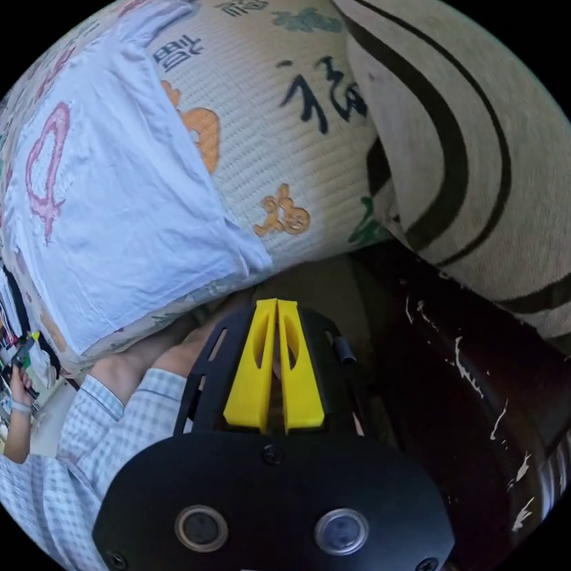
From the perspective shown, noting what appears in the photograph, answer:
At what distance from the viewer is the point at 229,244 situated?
189 mm

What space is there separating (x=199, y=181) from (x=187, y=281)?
11.3 centimetres

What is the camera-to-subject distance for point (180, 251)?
7.53 inches

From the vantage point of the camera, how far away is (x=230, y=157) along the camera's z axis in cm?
15.7

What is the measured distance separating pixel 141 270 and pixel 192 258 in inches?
3.05

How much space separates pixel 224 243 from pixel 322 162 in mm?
123

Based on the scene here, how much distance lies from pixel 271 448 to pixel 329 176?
0.643 feet

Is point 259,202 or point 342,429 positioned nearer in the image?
point 342,429

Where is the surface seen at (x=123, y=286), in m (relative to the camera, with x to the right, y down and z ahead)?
(-0.222, -0.004, 0.210)

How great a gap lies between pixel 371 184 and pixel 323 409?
0.189 metres

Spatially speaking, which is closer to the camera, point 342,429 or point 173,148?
point 342,429

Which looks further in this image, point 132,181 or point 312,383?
point 132,181

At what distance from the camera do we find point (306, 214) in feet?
0.597

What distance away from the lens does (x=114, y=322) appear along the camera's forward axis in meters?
0.246

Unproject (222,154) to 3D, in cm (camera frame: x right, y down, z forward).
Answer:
(-5.7, -12.6, 15.5)

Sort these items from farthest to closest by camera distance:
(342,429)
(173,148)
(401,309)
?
(401,309), (173,148), (342,429)

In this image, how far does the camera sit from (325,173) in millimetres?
163

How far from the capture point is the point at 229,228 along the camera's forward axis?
7.22 inches

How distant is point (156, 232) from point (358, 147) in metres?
0.222

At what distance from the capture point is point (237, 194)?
0.171 m

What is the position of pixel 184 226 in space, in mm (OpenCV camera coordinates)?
(-103, -63, 179)

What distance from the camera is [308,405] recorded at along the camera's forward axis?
5.9 cm

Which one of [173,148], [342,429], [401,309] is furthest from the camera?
[401,309]
